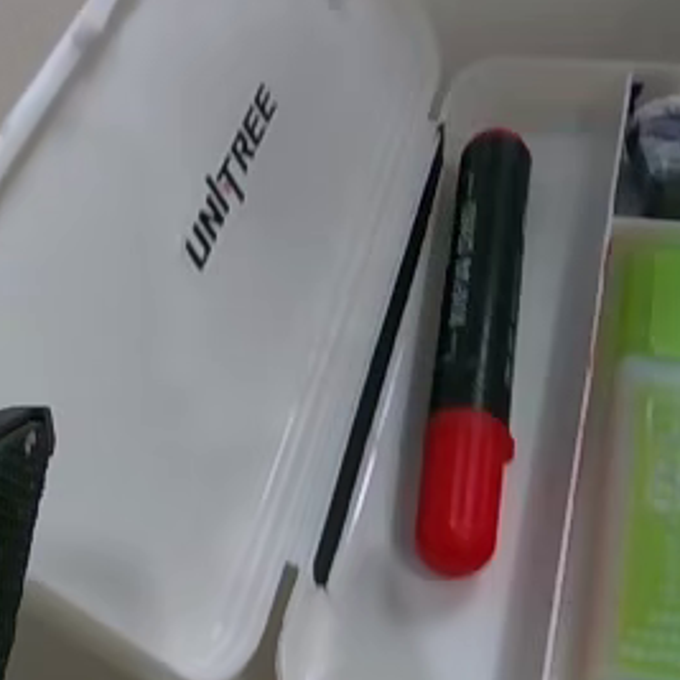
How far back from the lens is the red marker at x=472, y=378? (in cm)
Roughly 21 cm from the viewpoint.
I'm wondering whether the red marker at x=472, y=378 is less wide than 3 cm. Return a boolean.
true
